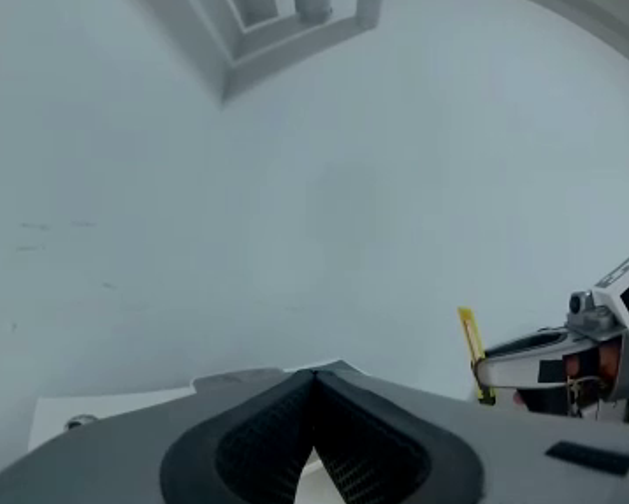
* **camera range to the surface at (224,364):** 91 cm
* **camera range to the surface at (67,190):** 37 cm
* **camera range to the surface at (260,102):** 88 cm
